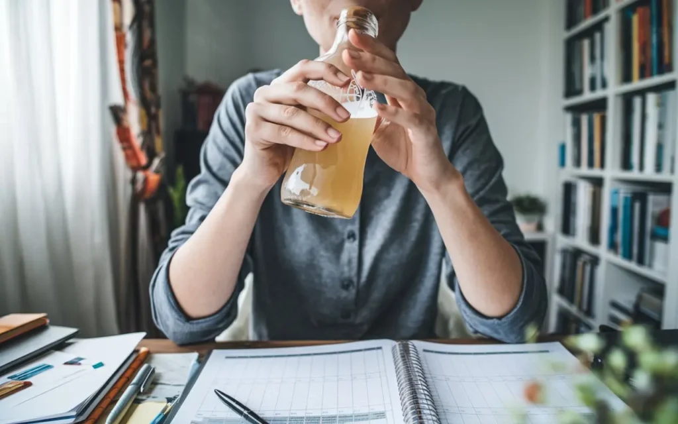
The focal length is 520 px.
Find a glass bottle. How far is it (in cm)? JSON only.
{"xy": [341, 158], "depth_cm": 53.0}
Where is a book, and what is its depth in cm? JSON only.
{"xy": [386, 384], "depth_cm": 54.4}
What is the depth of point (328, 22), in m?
0.663
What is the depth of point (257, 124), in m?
0.532
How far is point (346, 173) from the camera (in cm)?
53.5
